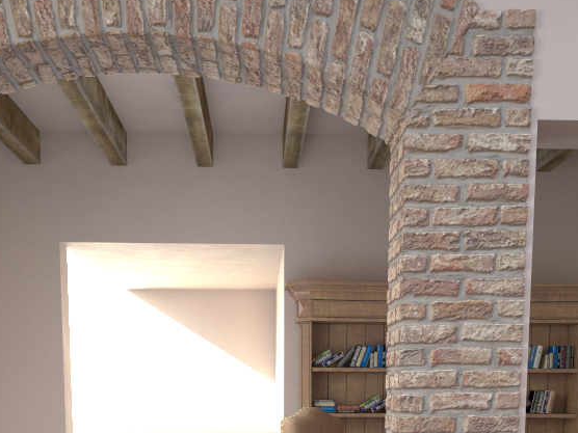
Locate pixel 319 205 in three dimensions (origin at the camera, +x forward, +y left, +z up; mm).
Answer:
(6337, -195, 64)

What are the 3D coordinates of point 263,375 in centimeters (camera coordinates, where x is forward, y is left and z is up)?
(904, 25, -145)

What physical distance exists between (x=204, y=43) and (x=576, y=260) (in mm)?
3670

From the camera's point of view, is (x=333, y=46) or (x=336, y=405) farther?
(x=336, y=405)

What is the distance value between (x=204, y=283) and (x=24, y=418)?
2851 mm

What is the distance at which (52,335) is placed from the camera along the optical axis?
614 centimetres

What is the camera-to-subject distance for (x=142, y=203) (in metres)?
6.30

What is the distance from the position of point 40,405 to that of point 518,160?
3818 mm

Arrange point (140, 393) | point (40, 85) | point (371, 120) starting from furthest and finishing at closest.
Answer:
1. point (140, 393)
2. point (40, 85)
3. point (371, 120)

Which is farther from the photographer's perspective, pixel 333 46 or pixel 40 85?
pixel 40 85

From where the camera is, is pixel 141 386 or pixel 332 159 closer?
pixel 332 159

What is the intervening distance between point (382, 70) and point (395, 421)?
3.82 ft

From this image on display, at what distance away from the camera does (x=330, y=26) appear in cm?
347

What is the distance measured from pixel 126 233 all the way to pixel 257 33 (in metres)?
3.04

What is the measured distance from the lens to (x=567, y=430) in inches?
238

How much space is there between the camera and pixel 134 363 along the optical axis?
9018mm

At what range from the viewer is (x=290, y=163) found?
6.25m

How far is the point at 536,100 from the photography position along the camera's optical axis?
3.46m

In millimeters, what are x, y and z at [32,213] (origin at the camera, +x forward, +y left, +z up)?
(6270, 1608, 10)

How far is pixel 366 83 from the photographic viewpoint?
3440 mm

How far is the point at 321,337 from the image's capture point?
242 inches

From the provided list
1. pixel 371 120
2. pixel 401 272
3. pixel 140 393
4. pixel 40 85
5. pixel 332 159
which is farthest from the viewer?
pixel 140 393

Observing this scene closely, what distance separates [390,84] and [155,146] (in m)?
3.15
